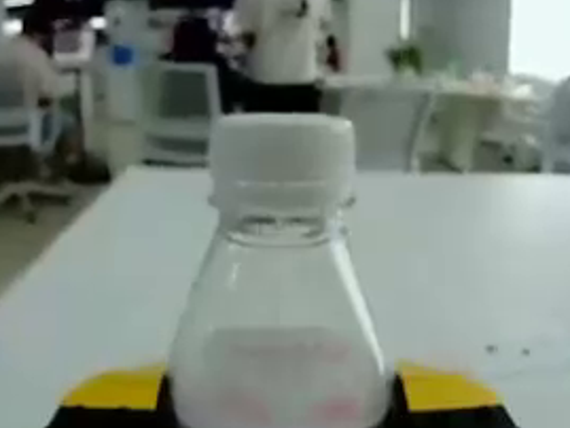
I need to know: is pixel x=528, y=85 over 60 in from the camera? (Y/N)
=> Y.
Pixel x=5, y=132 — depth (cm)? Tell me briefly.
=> In this image, the depth of pixel x=5, y=132 is roughly 223.6 cm.
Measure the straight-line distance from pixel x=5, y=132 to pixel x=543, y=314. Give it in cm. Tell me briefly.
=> distance from pixel x=5, y=132 to pixel x=543, y=314 is roughly 270.2 cm
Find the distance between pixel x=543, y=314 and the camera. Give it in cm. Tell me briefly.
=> Seen from the camera, pixel x=543, y=314 lies at a depth of 40.3 cm.
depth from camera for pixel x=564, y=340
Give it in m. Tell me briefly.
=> The distance from the camera to pixel x=564, y=340 is 0.360 m.
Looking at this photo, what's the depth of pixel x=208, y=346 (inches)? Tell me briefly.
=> Pixel x=208, y=346 is at a depth of 3.5 in.
